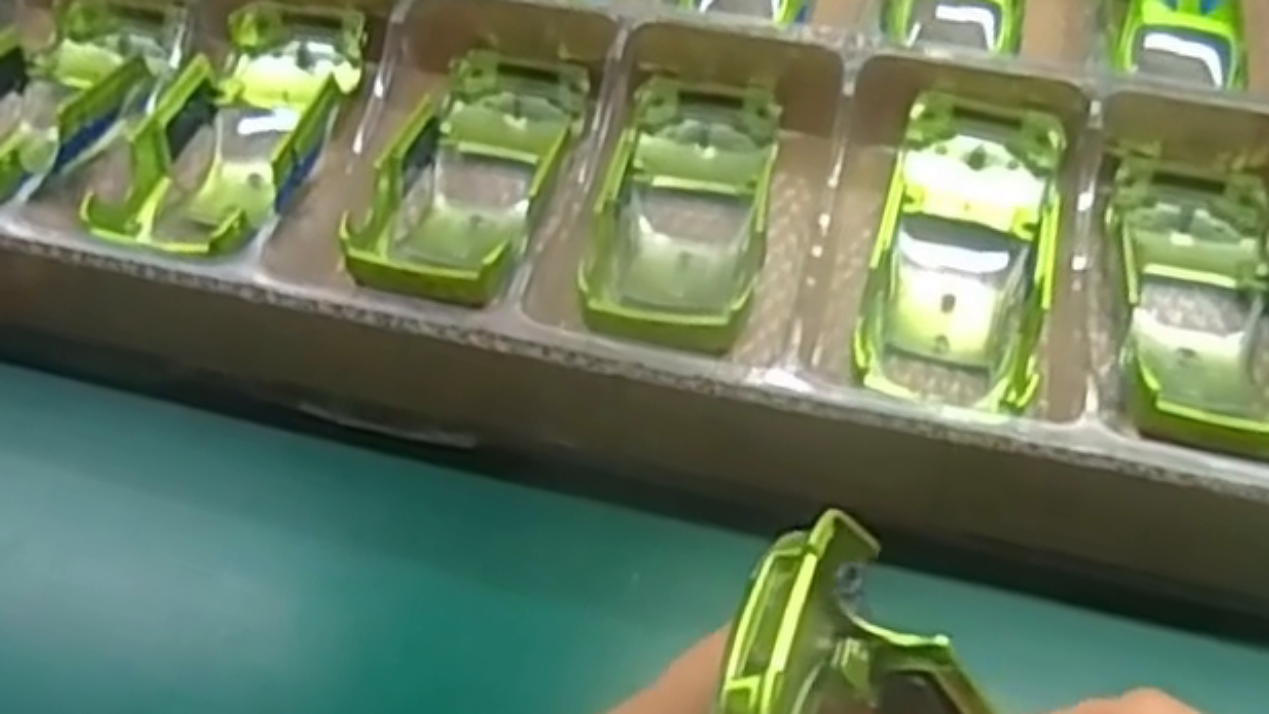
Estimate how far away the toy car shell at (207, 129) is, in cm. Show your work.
Opposite edges: (351, 10), (155, 252)
Actual size ≈ 11.1 cm
Size in pixels = √((351 − 155)² + (252 − 10)²) = 311 px
Focal length ≈ 1280 px
Depth = focal length × actual size / size in pixels = 1280 × 11.1 / 311 = 45.7 cm
